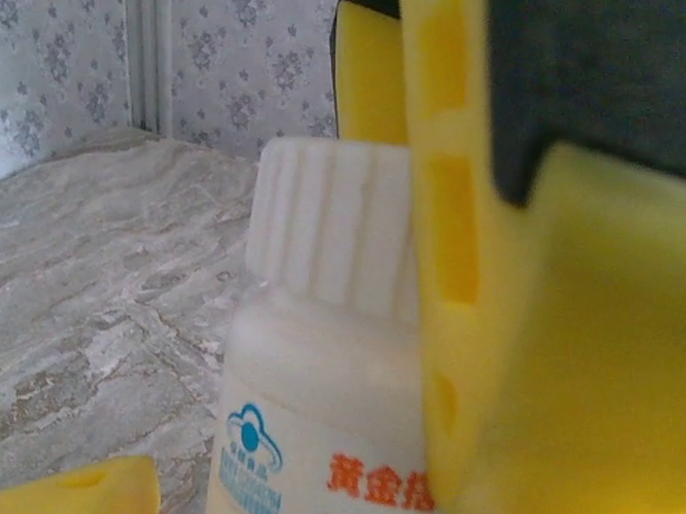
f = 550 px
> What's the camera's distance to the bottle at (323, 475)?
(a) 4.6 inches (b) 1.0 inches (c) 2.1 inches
(c)
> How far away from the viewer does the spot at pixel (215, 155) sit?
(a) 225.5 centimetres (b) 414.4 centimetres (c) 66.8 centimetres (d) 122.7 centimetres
(c)
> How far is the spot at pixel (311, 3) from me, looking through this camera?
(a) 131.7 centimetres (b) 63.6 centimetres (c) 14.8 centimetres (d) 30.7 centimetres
(b)
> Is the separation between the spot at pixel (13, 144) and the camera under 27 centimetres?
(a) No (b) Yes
(a)
